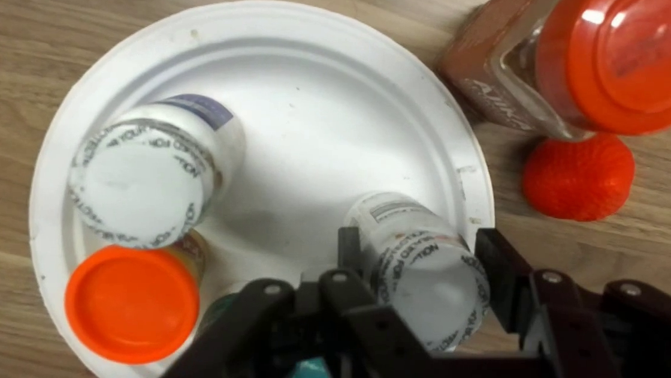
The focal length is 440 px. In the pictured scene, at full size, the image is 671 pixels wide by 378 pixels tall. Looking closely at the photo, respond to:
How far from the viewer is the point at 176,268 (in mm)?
177

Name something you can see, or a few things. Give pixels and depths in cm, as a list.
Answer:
- purple label [139, 185]: 13.3 cm
- orange-lidded tub [132, 303]: 17.7 cm
- white plate [266, 15]: 18.6 cm

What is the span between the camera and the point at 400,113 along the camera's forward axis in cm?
19.7

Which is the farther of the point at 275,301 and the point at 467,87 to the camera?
the point at 467,87

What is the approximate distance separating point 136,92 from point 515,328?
17.6cm

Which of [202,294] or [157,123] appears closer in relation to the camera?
[157,123]

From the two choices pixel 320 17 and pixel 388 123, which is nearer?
pixel 320 17

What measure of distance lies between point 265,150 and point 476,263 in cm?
11.6

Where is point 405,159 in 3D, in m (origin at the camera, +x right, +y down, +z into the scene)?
(0.034, -0.014, 0.217)

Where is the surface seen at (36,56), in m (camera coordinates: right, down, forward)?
(-0.136, -0.060, 0.202)

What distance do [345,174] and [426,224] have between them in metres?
0.068

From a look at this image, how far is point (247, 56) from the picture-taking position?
191 millimetres

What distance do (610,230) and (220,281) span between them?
0.697 feet

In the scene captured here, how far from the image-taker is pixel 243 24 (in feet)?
0.609

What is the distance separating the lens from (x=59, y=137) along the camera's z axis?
7.70 inches

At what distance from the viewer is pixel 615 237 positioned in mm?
239

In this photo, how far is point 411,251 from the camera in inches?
5.71

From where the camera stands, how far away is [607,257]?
0.242 m
